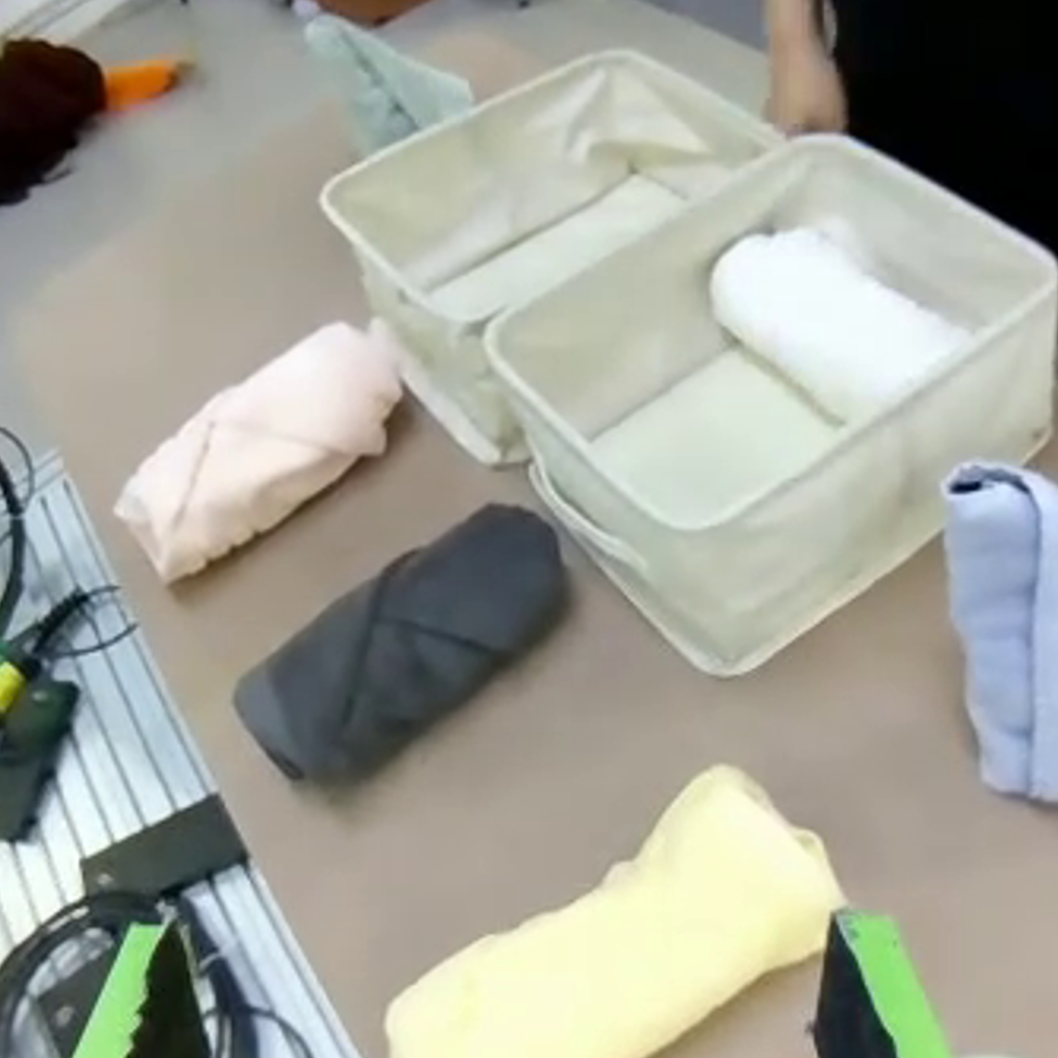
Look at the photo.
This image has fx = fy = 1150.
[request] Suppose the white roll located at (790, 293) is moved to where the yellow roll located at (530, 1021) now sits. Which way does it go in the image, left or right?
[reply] left
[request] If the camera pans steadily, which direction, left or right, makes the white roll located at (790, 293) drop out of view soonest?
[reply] left
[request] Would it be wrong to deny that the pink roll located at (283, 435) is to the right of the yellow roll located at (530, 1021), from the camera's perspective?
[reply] no
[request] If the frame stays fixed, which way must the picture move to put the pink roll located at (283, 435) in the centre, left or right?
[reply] right
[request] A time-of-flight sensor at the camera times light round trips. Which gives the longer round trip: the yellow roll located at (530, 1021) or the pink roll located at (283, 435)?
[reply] the pink roll
